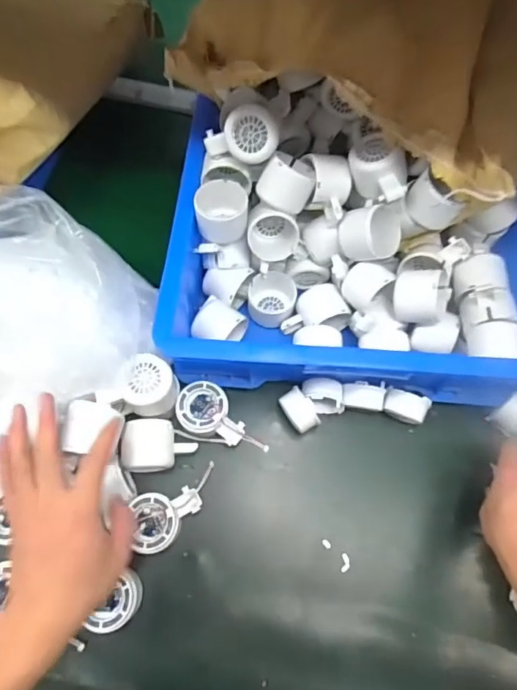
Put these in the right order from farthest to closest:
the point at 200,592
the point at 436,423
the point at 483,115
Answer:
the point at 436,423
the point at 200,592
the point at 483,115

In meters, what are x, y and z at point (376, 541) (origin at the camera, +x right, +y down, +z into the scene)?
(0.134, 0.224, 0.559)

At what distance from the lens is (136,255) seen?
2.530 feet

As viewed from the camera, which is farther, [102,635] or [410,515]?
[410,515]

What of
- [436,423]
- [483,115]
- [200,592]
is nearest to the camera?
[483,115]

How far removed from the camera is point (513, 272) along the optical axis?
0.58m

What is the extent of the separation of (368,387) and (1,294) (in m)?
0.41

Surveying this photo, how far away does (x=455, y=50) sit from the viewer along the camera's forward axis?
0.47m

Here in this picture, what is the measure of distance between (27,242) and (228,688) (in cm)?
49.1

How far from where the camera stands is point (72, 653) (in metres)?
0.48

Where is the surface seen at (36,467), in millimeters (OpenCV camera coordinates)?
(-167, 93, 371)

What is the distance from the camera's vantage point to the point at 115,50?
0.65m

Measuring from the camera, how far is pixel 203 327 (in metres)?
0.57

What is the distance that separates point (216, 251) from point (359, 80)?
0.767 feet

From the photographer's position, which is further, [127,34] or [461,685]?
[127,34]

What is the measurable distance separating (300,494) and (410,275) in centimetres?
27.8

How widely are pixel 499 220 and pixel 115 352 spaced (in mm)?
456

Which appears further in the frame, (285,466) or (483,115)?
(285,466)

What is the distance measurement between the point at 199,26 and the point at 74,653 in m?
0.67

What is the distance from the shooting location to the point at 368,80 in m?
0.49

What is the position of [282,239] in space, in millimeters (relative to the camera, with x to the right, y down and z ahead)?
(29, -129, 598)

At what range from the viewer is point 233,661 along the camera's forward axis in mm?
502

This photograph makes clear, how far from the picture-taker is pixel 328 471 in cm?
58.0
